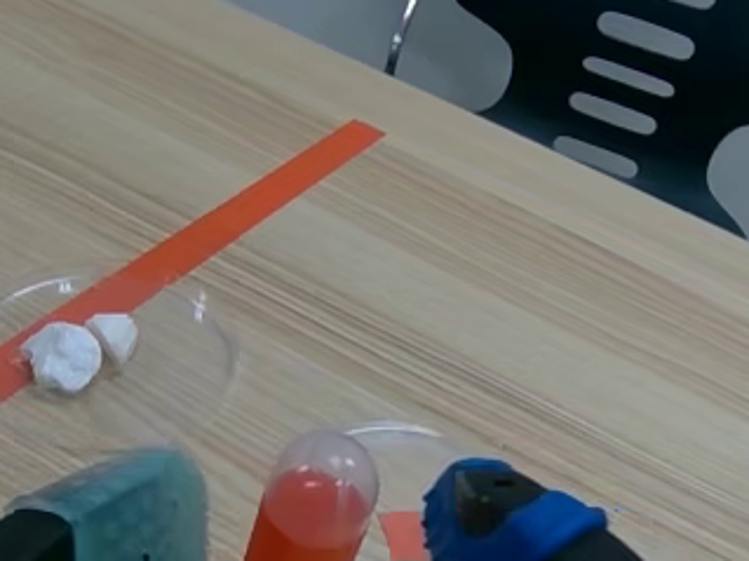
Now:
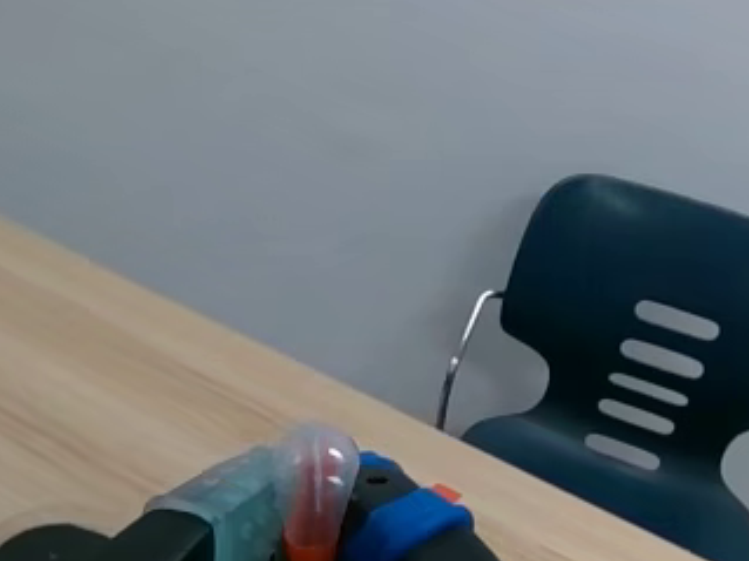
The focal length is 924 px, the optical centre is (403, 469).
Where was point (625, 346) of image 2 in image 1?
[603, 20]
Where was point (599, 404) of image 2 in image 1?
[571, 100]
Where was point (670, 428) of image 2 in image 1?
[652, 127]
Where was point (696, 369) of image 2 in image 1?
[686, 48]
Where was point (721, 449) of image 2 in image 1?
[709, 152]
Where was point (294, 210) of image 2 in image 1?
out of view
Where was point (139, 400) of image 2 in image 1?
out of view
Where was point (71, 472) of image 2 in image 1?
out of view
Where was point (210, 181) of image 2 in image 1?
out of view
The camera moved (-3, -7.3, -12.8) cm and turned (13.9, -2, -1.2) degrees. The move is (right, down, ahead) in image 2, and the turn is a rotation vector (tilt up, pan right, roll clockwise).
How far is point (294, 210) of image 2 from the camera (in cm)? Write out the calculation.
Match in image 1: out of view, so can't triangulate
Depth by eye ≈ 124.3 cm
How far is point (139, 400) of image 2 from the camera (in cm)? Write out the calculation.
Match in image 1: out of view, so can't triangulate
Depth by eye ≈ 64.7 cm
